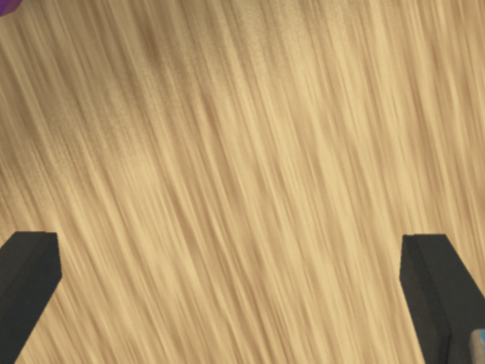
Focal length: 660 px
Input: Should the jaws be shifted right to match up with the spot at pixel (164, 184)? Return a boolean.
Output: False
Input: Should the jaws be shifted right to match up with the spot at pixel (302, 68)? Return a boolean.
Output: True
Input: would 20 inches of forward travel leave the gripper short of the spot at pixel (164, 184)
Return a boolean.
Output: False
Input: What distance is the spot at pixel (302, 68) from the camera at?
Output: 13.1 inches.
